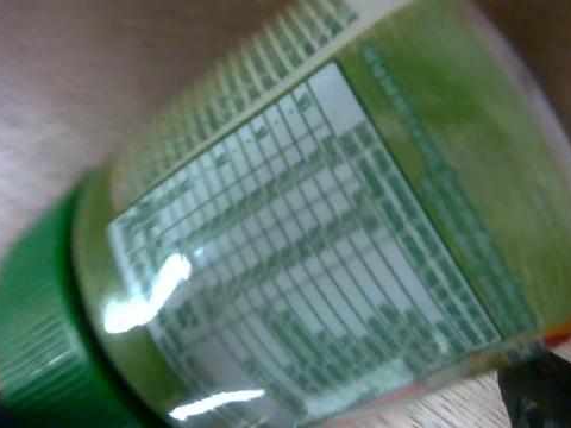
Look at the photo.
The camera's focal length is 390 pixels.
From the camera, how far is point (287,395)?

That's 2.7 in.

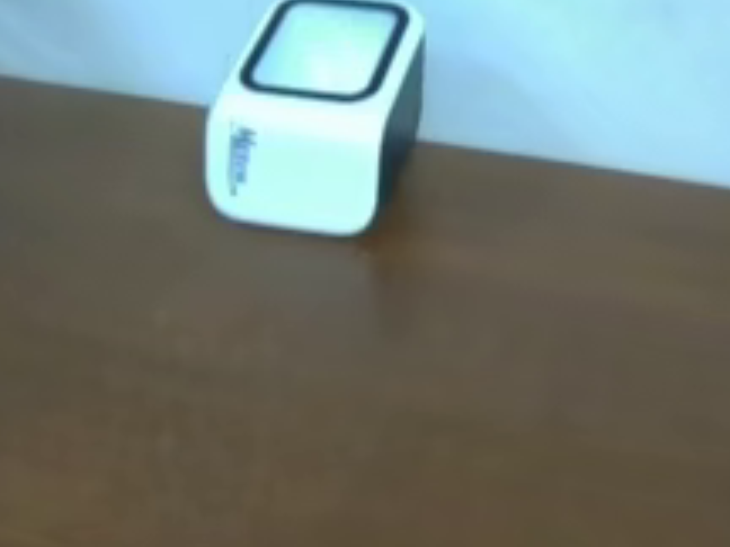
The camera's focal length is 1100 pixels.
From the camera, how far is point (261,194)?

That's 22.0 in.

